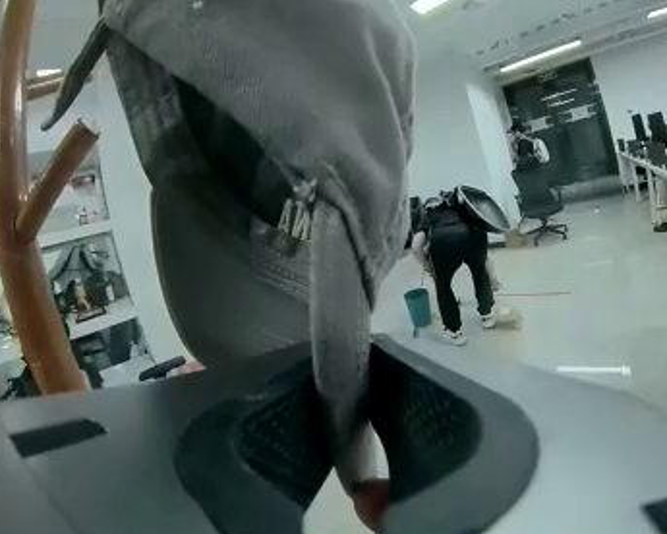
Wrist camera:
- Quick one: the point at 602,105 nearer the lens than the point at 144,250? (Y/N)
= N
- Quick one: the point at 126,275 nearer the lens than the point at 627,238? (Y/N)
= Y
- Quick one: the point at 557,260 nearer the lens than the point at 573,213? (Y/N)
= Y
